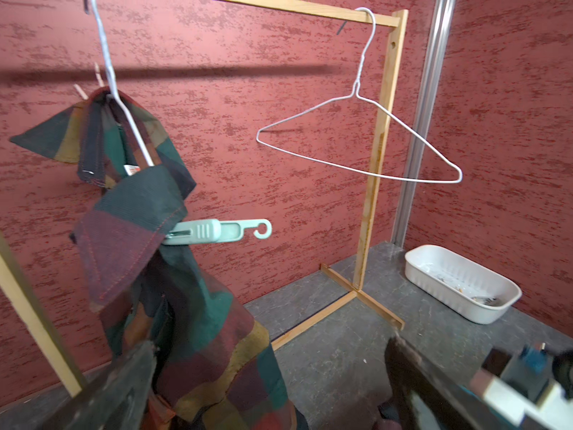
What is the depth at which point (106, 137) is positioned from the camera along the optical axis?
24.7 centimetres

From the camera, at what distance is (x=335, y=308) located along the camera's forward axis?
65.2cm

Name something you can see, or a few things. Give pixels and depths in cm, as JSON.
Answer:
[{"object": "hanging shirt", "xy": [165, 208], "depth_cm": 15.7}]

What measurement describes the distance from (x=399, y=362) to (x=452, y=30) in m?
0.913

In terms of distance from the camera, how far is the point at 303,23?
497mm

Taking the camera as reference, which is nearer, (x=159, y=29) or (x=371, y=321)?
(x=159, y=29)

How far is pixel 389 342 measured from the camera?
0.323ft

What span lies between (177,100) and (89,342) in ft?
1.660

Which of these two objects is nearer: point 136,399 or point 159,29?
point 136,399

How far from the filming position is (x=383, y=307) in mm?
641

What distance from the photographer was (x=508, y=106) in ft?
2.111

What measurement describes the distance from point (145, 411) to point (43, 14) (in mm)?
482

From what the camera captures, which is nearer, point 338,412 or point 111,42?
point 111,42

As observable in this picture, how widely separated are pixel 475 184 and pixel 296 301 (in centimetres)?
60.5

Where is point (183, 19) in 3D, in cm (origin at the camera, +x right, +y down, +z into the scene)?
(-17.1, -30.2, 38.3)

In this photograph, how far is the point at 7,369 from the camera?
421 millimetres

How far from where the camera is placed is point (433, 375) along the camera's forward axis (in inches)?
2.97

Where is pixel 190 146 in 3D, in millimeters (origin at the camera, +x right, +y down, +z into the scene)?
(-189, -125, 457)
